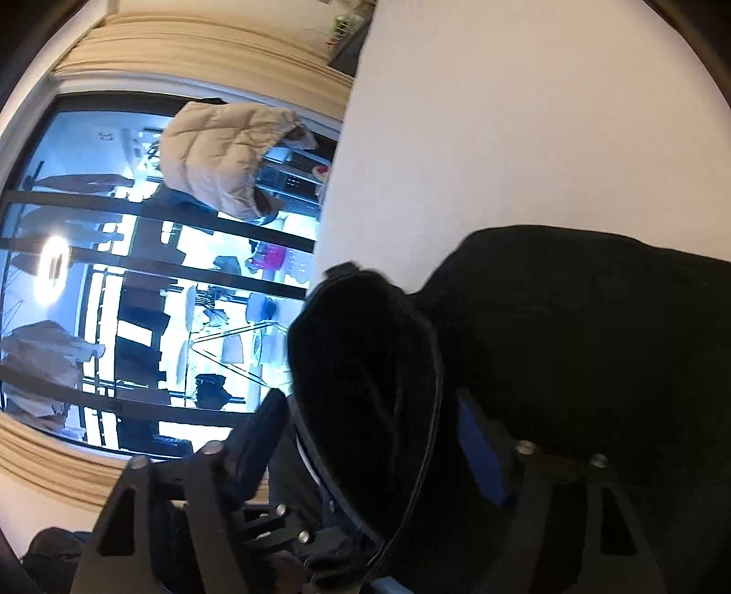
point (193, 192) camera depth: 937 mm
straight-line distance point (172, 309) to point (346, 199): 2511 mm
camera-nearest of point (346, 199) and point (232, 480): point (232, 480)
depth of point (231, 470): 71 mm
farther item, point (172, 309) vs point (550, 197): point (172, 309)
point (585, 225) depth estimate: 118 mm
